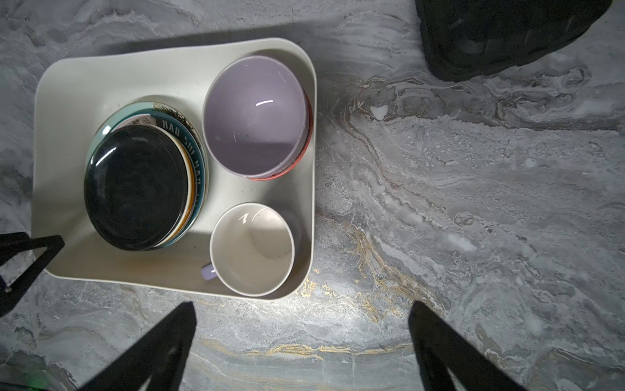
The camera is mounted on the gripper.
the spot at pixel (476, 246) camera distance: 261 millimeters
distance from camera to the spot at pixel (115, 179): 298 millimeters
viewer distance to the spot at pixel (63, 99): 312 millimeters
